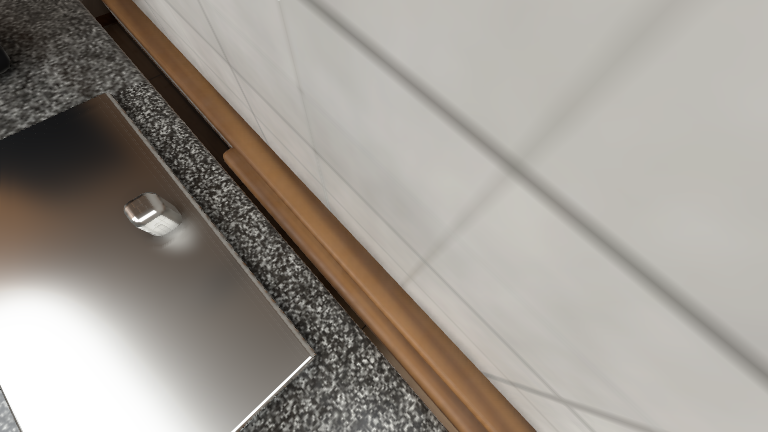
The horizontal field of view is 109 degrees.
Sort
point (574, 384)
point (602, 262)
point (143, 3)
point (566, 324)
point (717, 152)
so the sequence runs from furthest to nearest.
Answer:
1. point (143, 3)
2. point (574, 384)
3. point (566, 324)
4. point (602, 262)
5. point (717, 152)

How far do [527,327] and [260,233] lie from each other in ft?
1.392

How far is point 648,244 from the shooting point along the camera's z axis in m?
0.101

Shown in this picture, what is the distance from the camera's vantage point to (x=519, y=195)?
0.133 metres

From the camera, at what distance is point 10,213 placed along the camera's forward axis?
1.458 ft

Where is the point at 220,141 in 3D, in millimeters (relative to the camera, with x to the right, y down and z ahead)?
(-952, -434, 1617)

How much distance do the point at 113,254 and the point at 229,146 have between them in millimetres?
1306

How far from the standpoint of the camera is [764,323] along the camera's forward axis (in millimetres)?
89

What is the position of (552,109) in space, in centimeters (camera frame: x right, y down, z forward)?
(5.8, -3.7, 9.6)

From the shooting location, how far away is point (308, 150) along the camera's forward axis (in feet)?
1.158

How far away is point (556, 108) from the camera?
9.4cm

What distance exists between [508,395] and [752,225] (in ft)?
1.322

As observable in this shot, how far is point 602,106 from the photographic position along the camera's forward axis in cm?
8.4

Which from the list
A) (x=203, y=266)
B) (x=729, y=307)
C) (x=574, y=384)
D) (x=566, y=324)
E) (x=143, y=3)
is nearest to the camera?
(x=729, y=307)

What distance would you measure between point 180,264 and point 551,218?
50.8cm

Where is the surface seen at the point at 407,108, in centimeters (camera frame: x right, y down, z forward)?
(1.3, -5.9, 15.4)

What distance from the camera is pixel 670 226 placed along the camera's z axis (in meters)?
0.091

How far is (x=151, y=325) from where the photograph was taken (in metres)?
0.401

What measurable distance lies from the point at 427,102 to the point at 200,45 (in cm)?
47.0

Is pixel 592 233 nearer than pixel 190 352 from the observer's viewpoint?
Yes

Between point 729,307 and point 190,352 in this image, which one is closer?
point 729,307

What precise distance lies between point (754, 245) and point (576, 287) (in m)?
0.072

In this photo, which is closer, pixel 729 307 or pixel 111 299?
pixel 729 307
